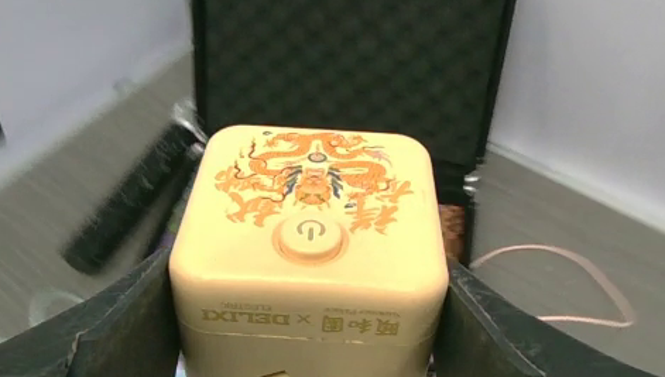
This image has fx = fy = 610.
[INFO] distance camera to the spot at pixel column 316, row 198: 13.4 cm.
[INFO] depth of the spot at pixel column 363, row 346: 12.5 cm.
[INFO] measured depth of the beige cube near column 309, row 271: 11.8 cm.
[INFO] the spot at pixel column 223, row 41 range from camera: 60.9 cm.
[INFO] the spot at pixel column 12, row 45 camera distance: 67.6 cm.
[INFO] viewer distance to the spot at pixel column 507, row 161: 67.6 cm.
